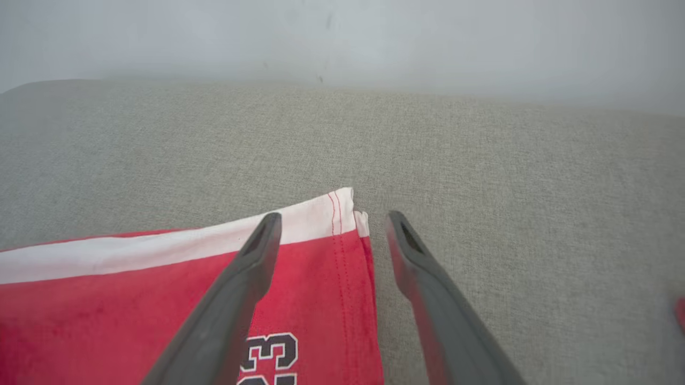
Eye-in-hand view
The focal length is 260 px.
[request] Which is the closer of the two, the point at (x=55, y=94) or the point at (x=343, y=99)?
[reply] the point at (x=343, y=99)
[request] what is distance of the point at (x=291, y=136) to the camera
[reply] 0.242 m
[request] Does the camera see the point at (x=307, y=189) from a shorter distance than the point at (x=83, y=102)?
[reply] yep
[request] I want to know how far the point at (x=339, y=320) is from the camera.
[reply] 0.146 m
